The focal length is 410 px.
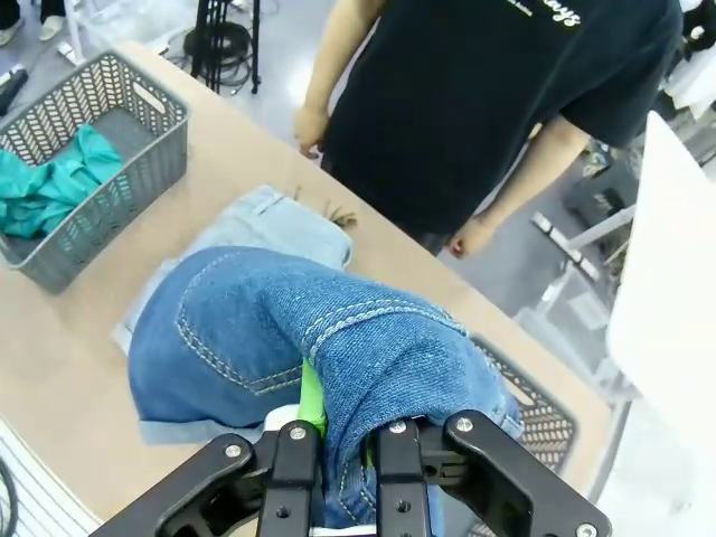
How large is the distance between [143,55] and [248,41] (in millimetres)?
1452

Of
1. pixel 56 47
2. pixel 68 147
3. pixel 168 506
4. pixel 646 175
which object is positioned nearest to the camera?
pixel 168 506

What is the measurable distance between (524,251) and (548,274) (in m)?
0.180

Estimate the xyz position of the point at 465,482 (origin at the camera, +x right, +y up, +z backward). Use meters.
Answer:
(0.028, -0.053, -0.095)

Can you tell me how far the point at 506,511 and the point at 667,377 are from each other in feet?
3.203

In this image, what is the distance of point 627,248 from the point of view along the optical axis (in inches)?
79.43

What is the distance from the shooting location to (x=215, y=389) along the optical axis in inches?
7.49

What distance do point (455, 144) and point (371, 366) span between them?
0.542 m

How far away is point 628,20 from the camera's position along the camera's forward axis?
0.321m

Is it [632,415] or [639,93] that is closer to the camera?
[639,93]

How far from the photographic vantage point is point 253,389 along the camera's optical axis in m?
0.178

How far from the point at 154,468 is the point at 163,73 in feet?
2.100

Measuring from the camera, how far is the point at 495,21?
39.8 cm

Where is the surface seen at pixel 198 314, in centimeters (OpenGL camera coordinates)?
(-7.4, -1.6, -17.8)

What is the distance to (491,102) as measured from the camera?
0.487 meters

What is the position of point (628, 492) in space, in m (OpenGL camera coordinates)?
(1.216, -0.959, -1.355)

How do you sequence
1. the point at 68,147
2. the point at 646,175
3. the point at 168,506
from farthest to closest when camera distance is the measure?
the point at 646,175
the point at 68,147
the point at 168,506

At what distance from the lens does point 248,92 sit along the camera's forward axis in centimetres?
172.1

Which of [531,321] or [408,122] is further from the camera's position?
[531,321]

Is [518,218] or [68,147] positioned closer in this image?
[68,147]

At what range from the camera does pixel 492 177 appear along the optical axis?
609 millimetres

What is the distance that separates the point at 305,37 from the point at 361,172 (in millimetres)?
1704

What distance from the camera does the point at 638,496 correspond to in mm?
1291
